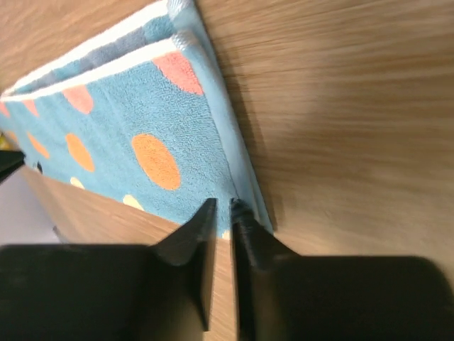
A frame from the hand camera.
how much distance between gripper fingers and the light blue polka-dotted terry towel seen at column 126, row 120
Tell me briefly.

About 3.6 inches from the light blue polka-dotted terry towel seen at column 126, row 120.

